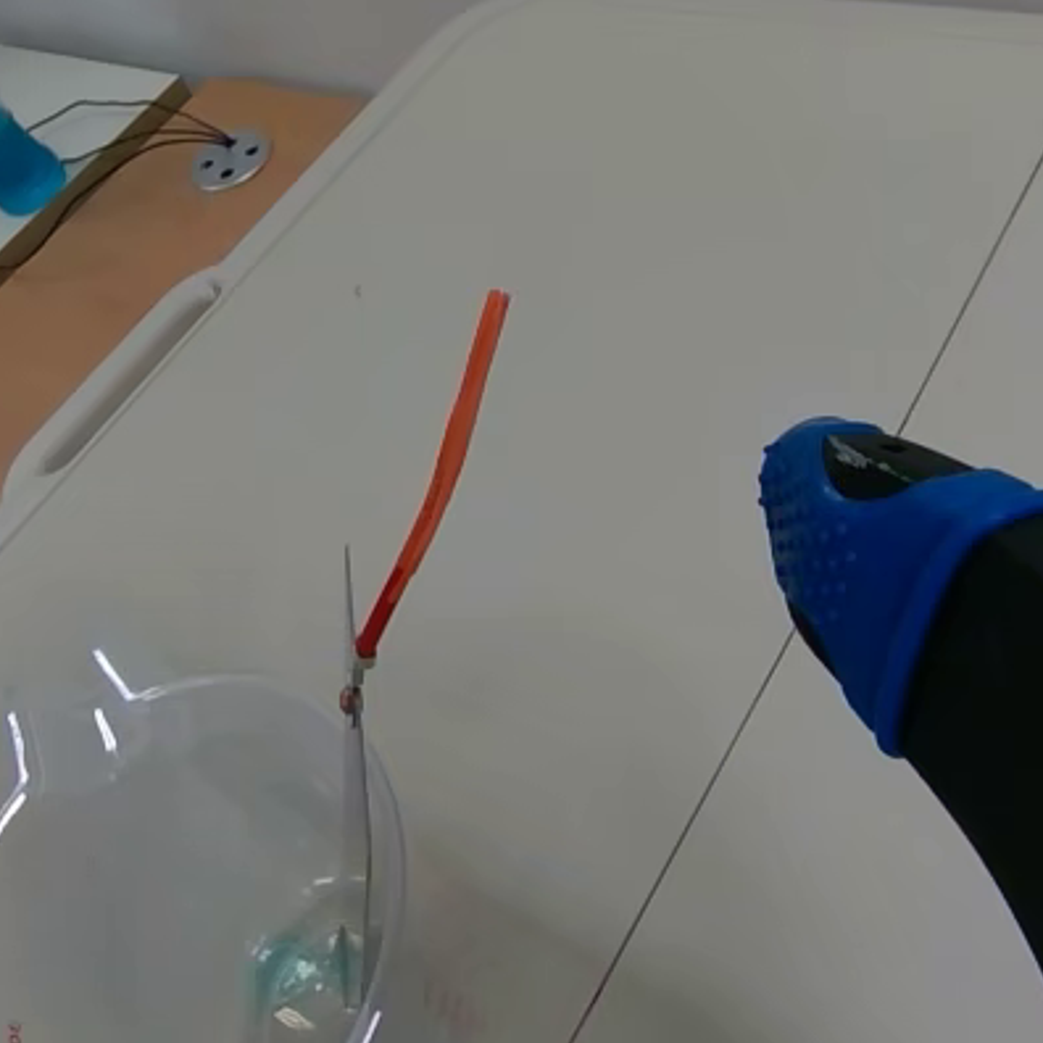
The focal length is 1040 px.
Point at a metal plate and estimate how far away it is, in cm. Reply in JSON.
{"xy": [222, 169], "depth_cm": 87.5}
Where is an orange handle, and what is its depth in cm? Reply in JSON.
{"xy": [462, 420], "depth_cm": 34.3}
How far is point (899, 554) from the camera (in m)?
0.09
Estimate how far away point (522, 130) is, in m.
0.43
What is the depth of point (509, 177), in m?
0.41
